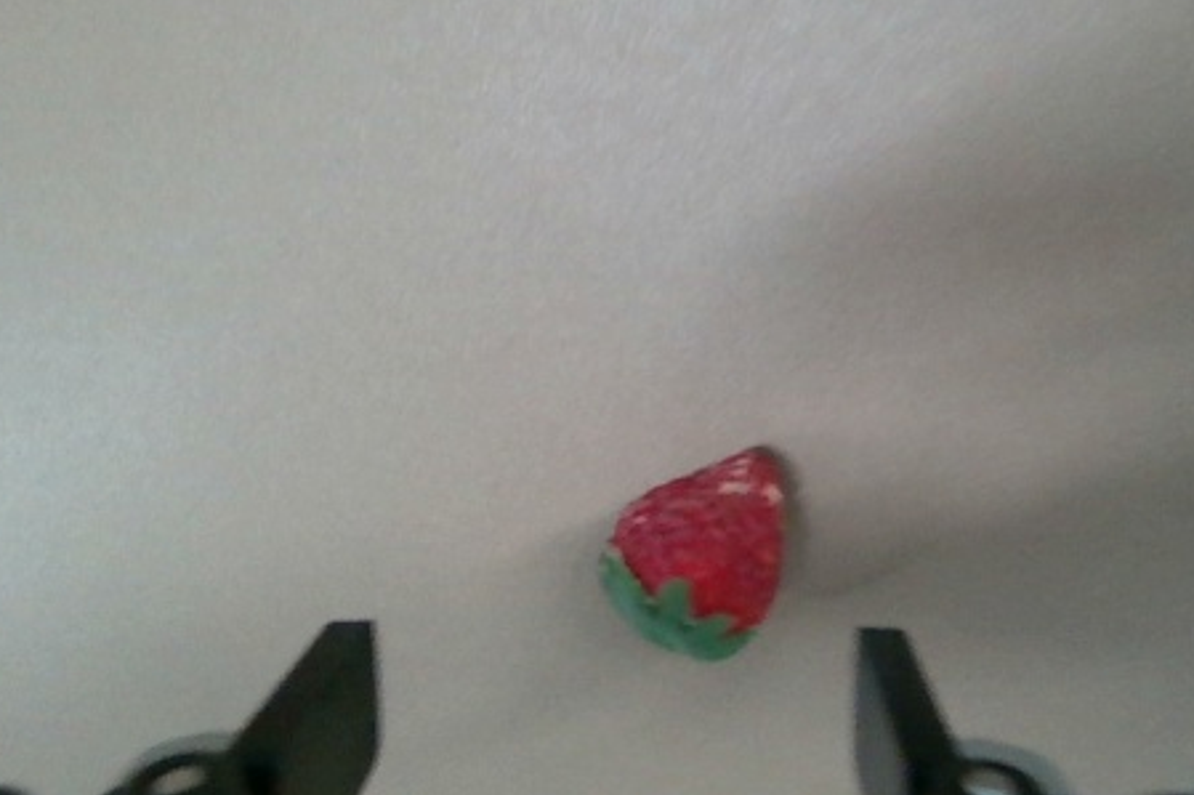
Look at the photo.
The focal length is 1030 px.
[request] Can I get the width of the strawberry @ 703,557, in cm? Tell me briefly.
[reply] To fit around the strawberry @ 703,557, the fingers should spread 3.5 cm.
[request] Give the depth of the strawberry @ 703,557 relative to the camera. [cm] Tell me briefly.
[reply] From the viewpoint of this photo, the strawberry @ 703,557 is 18.2 cm away.
